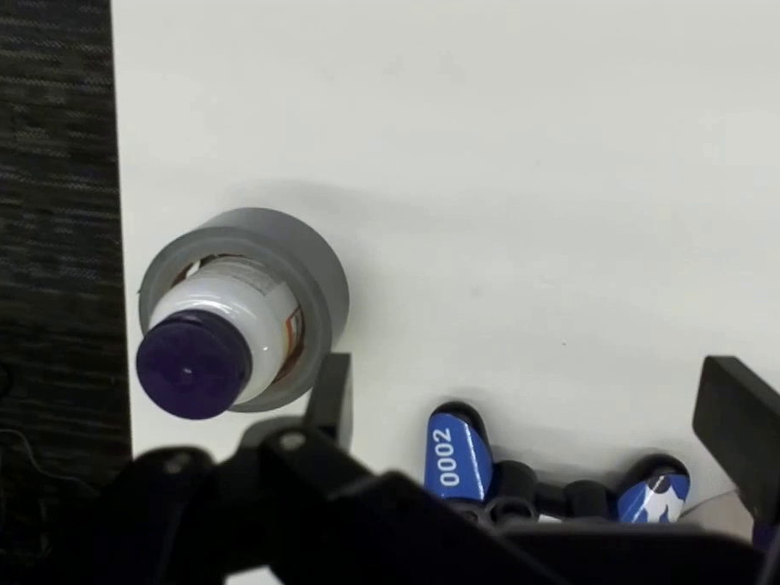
the bottle at (x=221, y=340) width (real): 80 mm
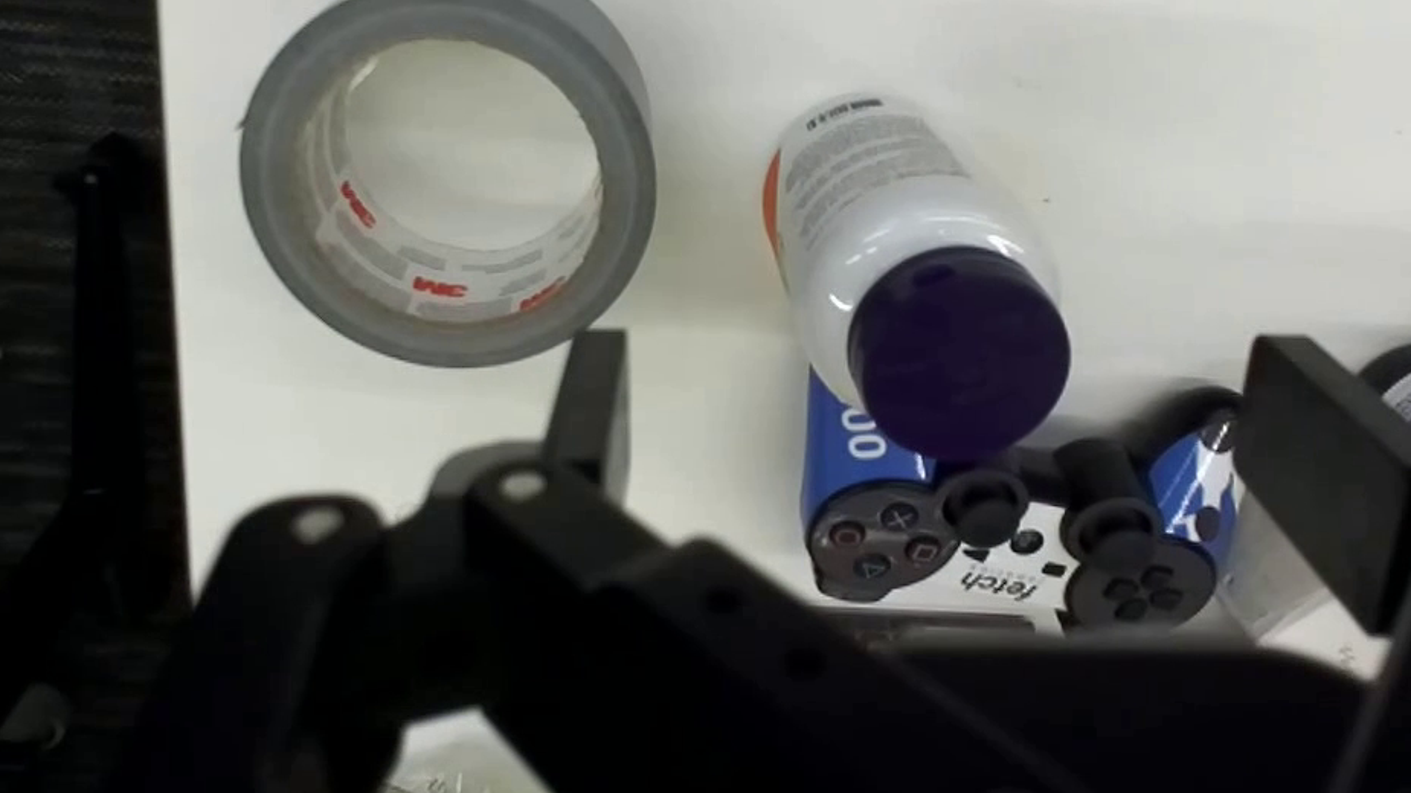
the white bottle at (x=917, y=276) width (real): 56 mm
